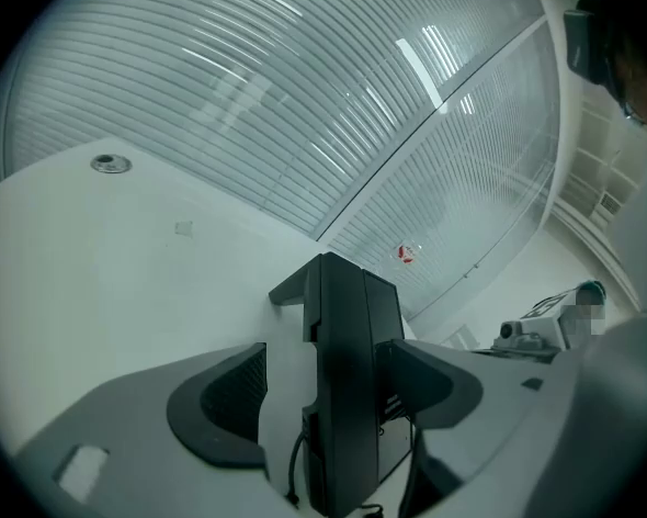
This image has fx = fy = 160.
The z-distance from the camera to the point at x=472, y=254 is 844 mm.
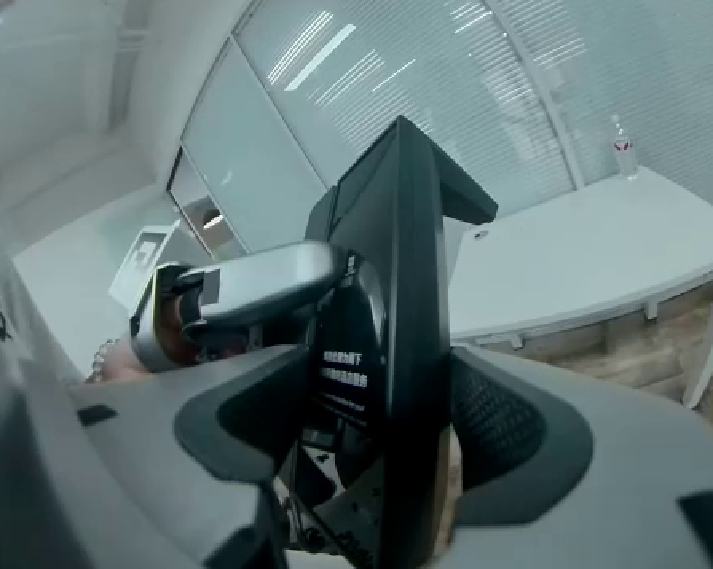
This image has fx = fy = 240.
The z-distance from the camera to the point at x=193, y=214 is 2413 mm.
